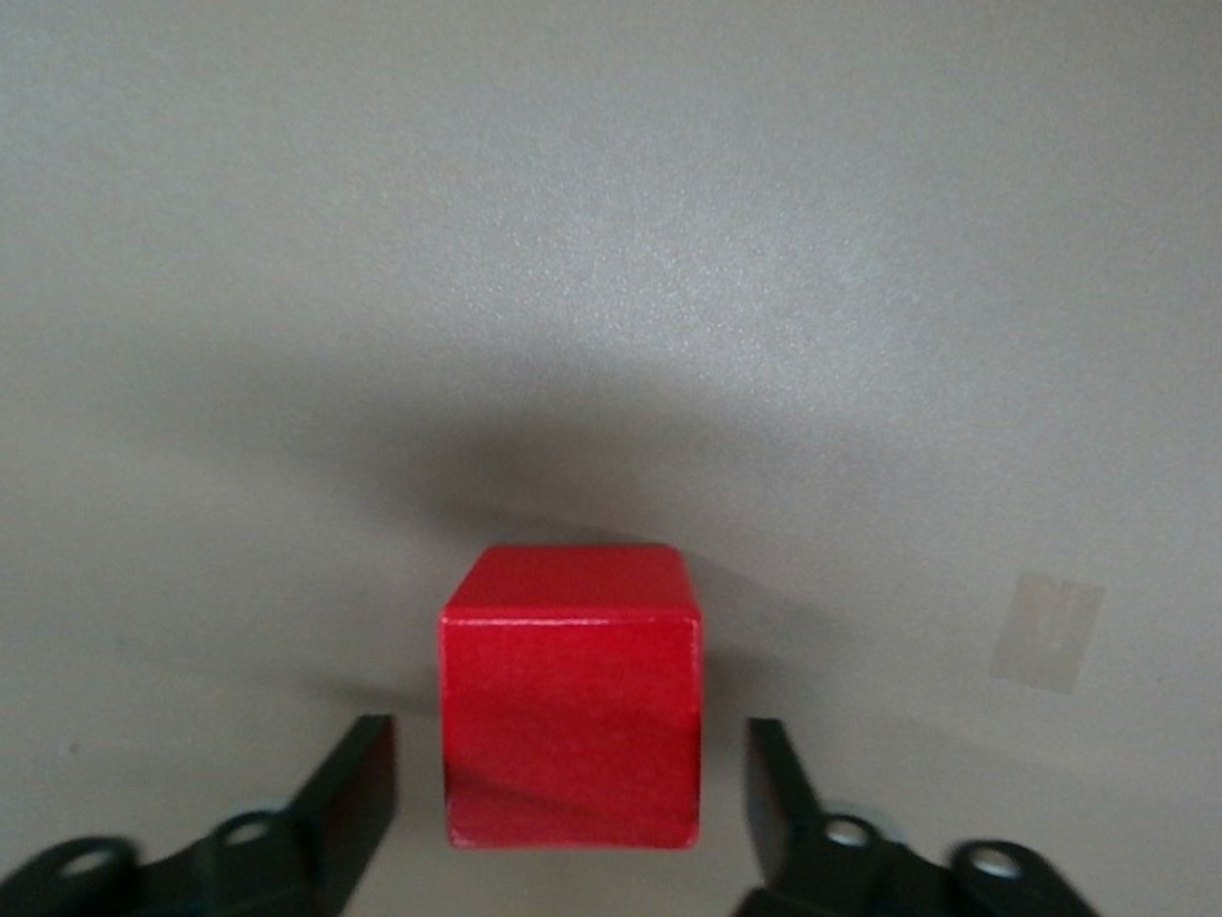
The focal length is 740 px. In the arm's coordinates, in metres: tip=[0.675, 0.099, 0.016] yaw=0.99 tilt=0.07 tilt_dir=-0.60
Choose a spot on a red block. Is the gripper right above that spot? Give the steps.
Red block: pixel (569, 698)
Going straight down, the gripper lands at: (570, 746)
Gap right in the image ≈ 0.002 m
Gap up in the image ≈ 0.021 m
Image right, in the arm's axes = (cos(yaw), sin(yaw)) = (cos(0.99), sin(0.99)) = (0.549, 0.836)
Image up, in the arm's axes = (-sin(yaw), cos(yaw)) = (-0.836, 0.549)
Move = gap right · image right + gap up · image up = 0.002 · (0.549, 0.836) + 0.021 · (-0.836, 0.549) = (-0.016, 0.013) m
New position = tip + move = (0.675, 0.099) + (-0.016, 0.013) = (0.659, 0.112) m
Distance to move = √((-0.016)² + 0.013²) = 0.021 m
Lined up (within 0.02 m)? 0.021 ≥ 0.02, so no
